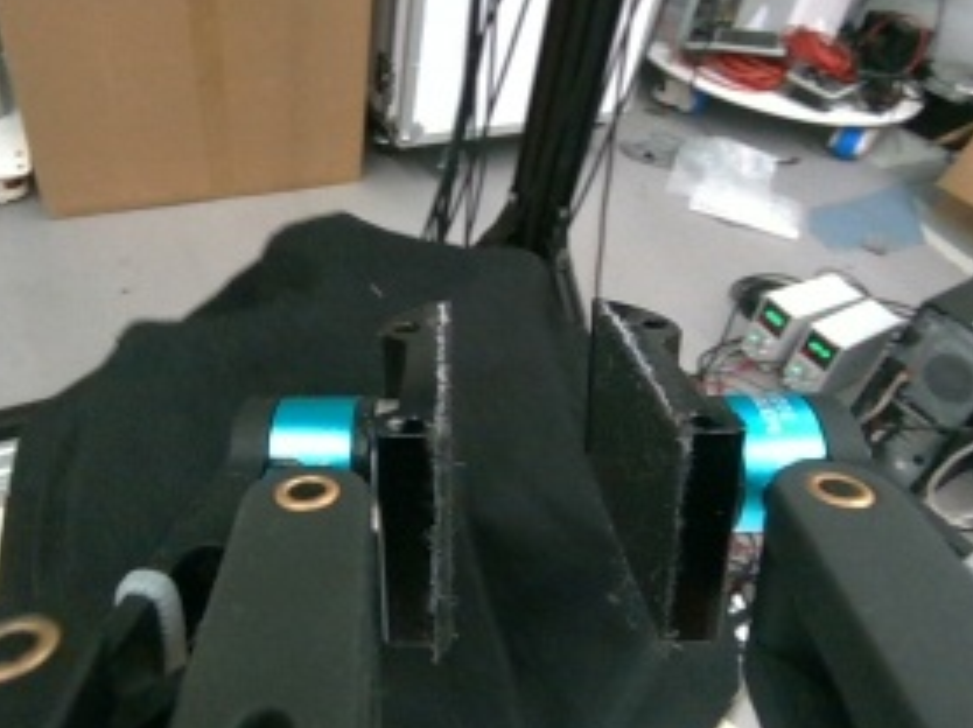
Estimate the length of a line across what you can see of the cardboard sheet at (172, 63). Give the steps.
Physical span: about 72.7 cm
Edges: (8, 63), (365, 63)
Span in the image = 365 - 8 = 357 px
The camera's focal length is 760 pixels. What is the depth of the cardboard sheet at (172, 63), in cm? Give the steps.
Depth = focal length * physical span / span in the image = 760 * 72.7 / 357 = 154.8 cm
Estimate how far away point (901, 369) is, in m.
1.261
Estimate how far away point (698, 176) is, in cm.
220.2
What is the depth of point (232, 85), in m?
1.664
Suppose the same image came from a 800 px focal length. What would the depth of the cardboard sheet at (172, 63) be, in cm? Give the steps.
Depth = focal length * physical span / span in the image = 800 * 72.7 / 357 = 162.9 cm
